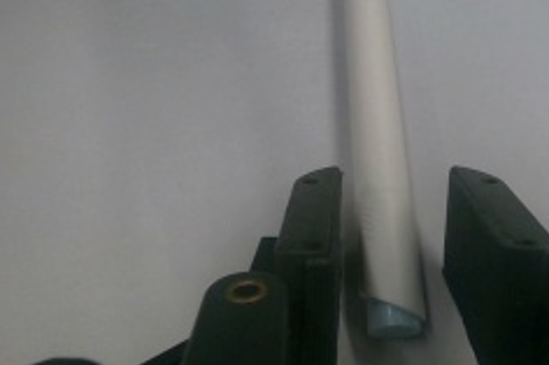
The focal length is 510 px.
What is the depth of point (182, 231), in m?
0.11
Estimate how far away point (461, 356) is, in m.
0.10
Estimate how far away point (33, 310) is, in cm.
10.2
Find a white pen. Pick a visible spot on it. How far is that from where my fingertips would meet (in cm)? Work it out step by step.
Where the fingertips would meet: at (379, 206), depth ≈ 11.2 cm
White pen: at (382, 184), depth ≈ 11.2 cm
Forward = object depth − fingertip depth = 11.2 − 11.2 = 0.0 cm
Right of the fingertips ≈ 0.1 cm
Down from the fingertips ≈ -0.5 cm
Straight-line distance = √(forward² + right² + down²) = √(0.0² + 0.1² + (-0.5)²) = 0.5 cm
